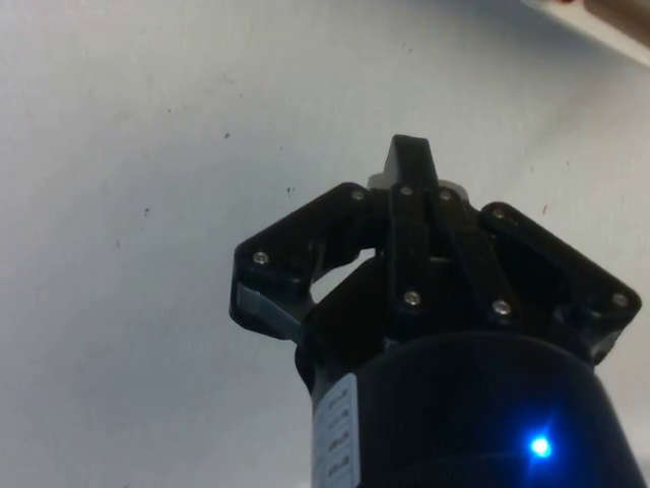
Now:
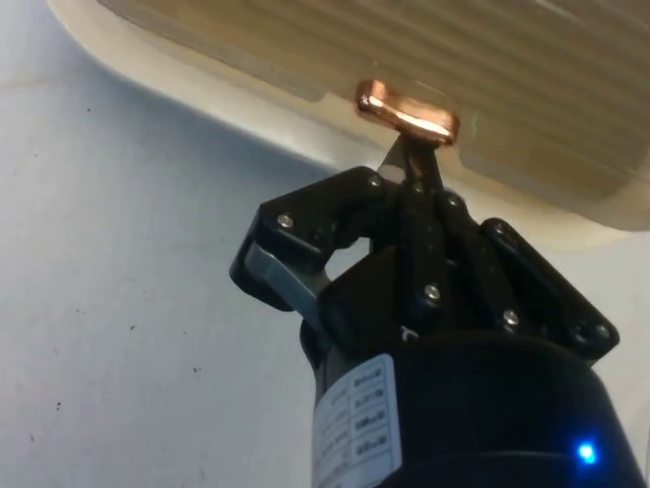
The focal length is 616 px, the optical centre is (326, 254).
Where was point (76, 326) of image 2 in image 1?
[167, 130]
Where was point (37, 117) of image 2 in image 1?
out of view
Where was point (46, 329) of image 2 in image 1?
[134, 130]
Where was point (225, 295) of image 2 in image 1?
[329, 110]
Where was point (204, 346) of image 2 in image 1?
[301, 165]
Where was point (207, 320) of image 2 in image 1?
[307, 137]
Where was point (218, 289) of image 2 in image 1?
[322, 102]
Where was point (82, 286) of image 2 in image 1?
[174, 84]
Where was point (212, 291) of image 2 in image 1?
[315, 104]
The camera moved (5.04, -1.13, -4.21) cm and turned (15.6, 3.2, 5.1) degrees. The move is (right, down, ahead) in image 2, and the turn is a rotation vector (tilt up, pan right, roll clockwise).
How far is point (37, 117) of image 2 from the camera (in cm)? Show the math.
Match in image 1: out of view, so can't triangulate
Estimated depth ~ 41.3 cm
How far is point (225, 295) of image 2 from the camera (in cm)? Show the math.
Match in image 1: (329, 110)
Lens distortion: small
Without the rotation = (329, 110) rotated by (-15.6, -3.2, -5.1) degrees = (290, 282)
Disparity in x = 290 - 225 = 65 px
Pixels from centre = 290 - 326 = -36 px
Depth = (focal length * move right - pixels from centre * move ahead) / disparity = (616 * 5.04 - (-36) * (-4.21)) / 65 = (3104.64 - 151.56) / 65 = 2953.08 / 65 = 45.4 cm
